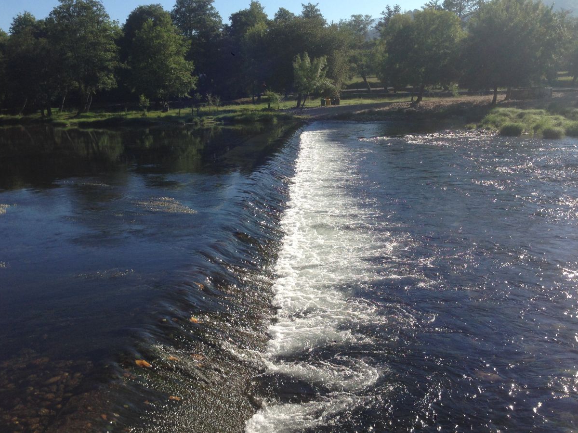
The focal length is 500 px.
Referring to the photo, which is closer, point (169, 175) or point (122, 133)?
point (169, 175)

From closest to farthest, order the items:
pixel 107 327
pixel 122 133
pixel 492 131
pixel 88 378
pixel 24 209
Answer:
pixel 88 378
pixel 107 327
pixel 24 209
pixel 492 131
pixel 122 133

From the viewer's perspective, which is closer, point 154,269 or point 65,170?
point 154,269

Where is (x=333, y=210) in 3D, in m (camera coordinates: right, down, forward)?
(1.37, -0.17, 15.56)

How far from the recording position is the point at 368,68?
7234 centimetres

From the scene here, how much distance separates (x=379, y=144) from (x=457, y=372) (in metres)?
25.2

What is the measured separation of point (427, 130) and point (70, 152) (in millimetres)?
25074

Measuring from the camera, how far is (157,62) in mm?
53830

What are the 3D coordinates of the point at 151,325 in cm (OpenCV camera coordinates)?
(-199, 158, 726)

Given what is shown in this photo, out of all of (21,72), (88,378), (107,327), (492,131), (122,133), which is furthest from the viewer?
(21,72)

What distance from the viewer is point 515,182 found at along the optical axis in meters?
18.9

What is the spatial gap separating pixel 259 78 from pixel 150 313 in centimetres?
5170

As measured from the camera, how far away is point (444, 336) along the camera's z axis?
791 centimetres

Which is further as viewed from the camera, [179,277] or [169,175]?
[169,175]

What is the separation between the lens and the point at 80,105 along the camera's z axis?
210 feet

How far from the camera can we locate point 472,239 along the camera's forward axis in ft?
40.9

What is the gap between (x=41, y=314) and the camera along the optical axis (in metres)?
7.74

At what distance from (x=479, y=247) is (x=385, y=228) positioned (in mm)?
2523

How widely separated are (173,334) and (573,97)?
50558 millimetres

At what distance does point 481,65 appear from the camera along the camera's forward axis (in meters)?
48.2

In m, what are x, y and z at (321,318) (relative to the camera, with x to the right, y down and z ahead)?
(0.54, 1.72, 8.49)

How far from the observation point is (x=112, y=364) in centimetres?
625

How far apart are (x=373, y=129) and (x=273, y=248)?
99.4 ft
